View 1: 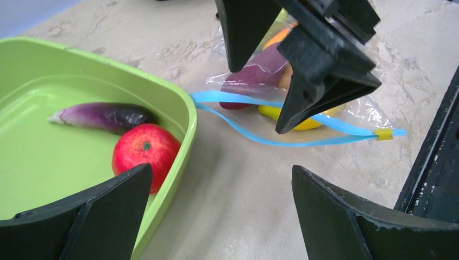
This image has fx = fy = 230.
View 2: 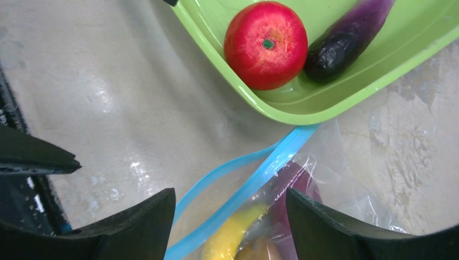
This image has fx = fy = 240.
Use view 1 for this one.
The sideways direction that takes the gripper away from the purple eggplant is right.
